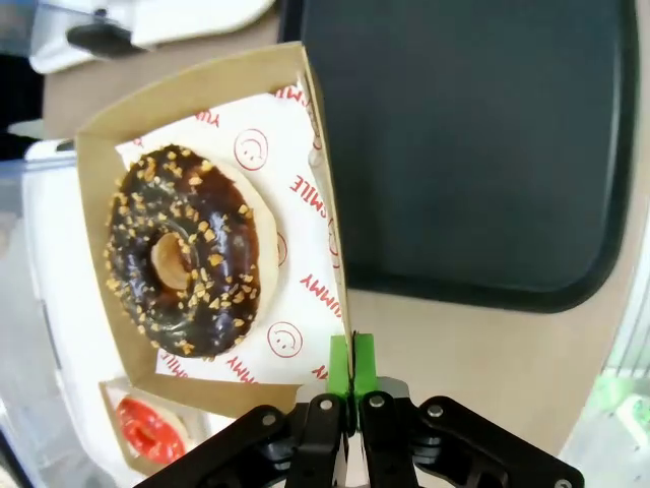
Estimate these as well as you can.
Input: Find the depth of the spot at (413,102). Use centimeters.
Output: Around 23.3 centimeters.
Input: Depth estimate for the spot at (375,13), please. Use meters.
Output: Its depth is about 0.222 meters.
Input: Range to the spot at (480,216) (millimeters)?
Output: It's 241 millimeters away.
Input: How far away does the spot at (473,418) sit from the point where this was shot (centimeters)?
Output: The camera is 8.8 centimeters from the spot at (473,418).
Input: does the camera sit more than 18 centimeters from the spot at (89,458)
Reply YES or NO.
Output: YES
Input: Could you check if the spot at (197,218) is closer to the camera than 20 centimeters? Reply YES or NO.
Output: YES
